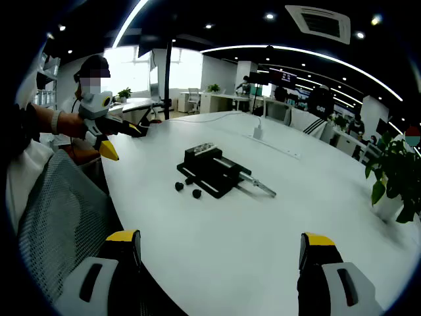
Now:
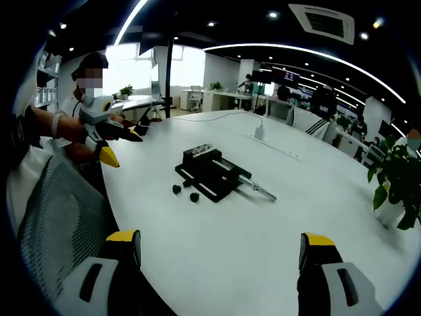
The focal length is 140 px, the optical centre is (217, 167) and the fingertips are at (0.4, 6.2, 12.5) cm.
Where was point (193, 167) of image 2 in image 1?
[194, 165]
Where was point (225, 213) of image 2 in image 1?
[227, 210]
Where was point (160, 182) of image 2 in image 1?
[162, 180]
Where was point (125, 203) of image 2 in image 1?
[127, 202]
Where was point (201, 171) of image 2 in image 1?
[202, 169]
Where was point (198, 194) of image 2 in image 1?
[200, 191]
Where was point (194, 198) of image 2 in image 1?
[196, 194]
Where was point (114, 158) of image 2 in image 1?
[114, 152]
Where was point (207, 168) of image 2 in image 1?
[208, 166]
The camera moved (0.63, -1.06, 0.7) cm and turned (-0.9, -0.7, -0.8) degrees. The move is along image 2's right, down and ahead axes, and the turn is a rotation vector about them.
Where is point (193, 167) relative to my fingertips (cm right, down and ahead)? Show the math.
Match in image 1: (194, 165)
Lens distortion: small
Corrected for the turn = (194, 165) rotated by (0.9, 0.7, 0.8) degrees = (196, 162)
Disparity in y = 162 - 167 = -5 px, too small to triangulate
Depth ≈ 33.3 cm
Right of the camera ≈ -5.9 cm
Down from the camera ≈ 0.1 cm
From the fingertips = (right, down, depth) - fingertips = (-5.9, 0.1, 33.3) - (0.4, 6.2, 12.5) = (-6.3, -6.1, 20.8) cm
If I closed now, would that point be between the fingertips? no
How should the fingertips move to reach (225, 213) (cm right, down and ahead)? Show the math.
Match in image 1: (227, 210)
Lens distortion: small
Corrected for the turn = (227, 210) rotated by (0.9, 0.7, 0.8) degrees = (228, 208)
Disparity in y = 208 - 213 = -5 px, too small to triangulate
Depth ≈ 25.1 cm
Right of the camera ≈ 1.4 cm
Down from the camera ≈ 8.7 cm
From the fingertips = (right, down, depth) - fingertips = (1.4, 8.7, 25.1) - (0.4, 6.2, 12.5) = (1.0, 2.5, 12.6) cm
If I closed now, would that point be between the fingertips? no
